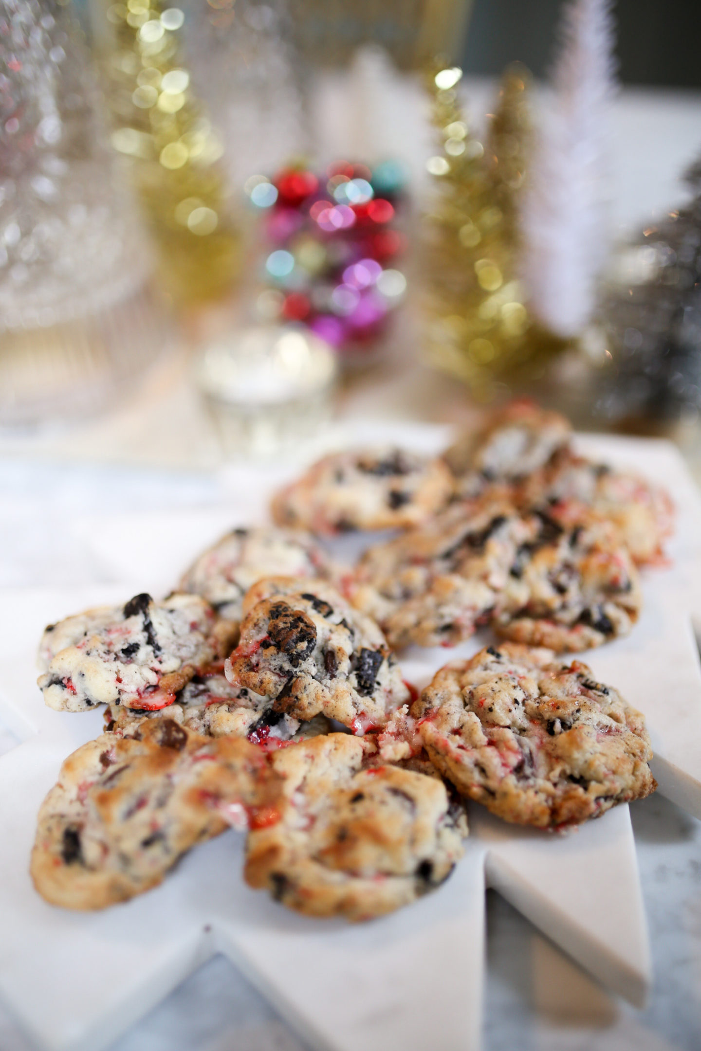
Question: Could you tell me the width of the mercury glass votive?
Answer: ~61 mm.

Question: What is the distance between the camera and the cookie at x=142, y=809?
Answer: ~275 mm.

Question: Bigger in real life: the gold glitter tree at x=474, y=252 or the cookie at x=142, y=809?
Answer: The gold glitter tree.

